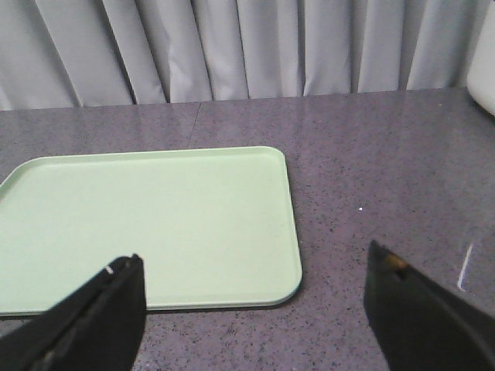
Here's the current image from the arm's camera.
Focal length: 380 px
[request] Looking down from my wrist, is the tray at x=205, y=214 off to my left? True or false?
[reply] true
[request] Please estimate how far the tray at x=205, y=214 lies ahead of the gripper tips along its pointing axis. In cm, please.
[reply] The axial distance from the jaws to the tray at x=205, y=214 is 30.4 cm.
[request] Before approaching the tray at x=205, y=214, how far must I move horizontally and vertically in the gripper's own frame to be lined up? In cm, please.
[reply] To line the gripper up with the tray at x=205, y=214 in its own frame, it should move 5.2 cm left and 12.7 cm down.
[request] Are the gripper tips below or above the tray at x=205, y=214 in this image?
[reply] The gripper tips appear below the tray at x=205, y=214 in the image.
